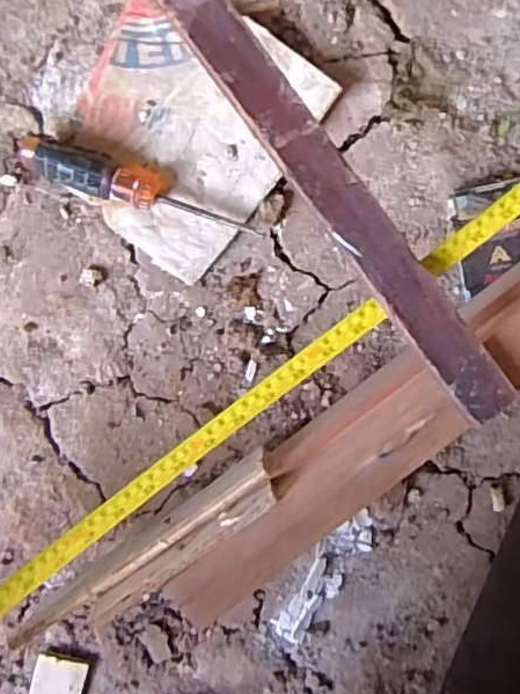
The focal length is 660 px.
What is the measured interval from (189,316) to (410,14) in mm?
309

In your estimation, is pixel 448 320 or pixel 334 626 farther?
pixel 334 626

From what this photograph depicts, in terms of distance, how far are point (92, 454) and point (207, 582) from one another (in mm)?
163

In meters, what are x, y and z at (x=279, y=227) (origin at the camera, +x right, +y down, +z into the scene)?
(0.017, -0.100, 0.552)

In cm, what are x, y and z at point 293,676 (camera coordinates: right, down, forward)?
(3.0, 29.0, 57.5)

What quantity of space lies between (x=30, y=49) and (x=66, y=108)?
0.059 meters

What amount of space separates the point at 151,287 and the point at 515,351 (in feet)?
0.956

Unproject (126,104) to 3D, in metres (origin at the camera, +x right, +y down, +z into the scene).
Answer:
(-0.107, -0.195, 0.539)

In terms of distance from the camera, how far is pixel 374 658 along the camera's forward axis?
570mm

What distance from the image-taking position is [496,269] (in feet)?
1.821

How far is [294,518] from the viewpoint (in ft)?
1.472

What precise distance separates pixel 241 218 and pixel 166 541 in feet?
0.848

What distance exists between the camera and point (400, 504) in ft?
1.820

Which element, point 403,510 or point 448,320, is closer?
point 448,320

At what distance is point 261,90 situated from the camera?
421 mm

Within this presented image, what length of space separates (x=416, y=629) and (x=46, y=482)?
34.3 centimetres

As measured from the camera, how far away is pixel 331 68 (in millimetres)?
543

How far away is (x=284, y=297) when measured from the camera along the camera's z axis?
55.5cm

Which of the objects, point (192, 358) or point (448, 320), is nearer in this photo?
point (448, 320)

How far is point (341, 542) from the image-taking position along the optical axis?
1.856 ft

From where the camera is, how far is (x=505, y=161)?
1.858ft
